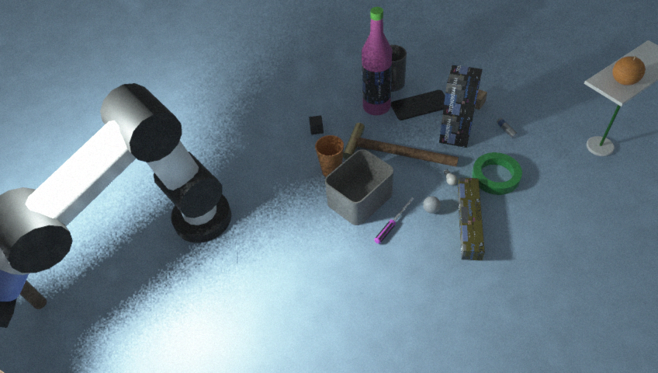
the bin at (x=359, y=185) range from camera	1.3 metres
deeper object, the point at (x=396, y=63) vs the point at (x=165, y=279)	the point at (x=396, y=63)
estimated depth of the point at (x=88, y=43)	1.8 metres
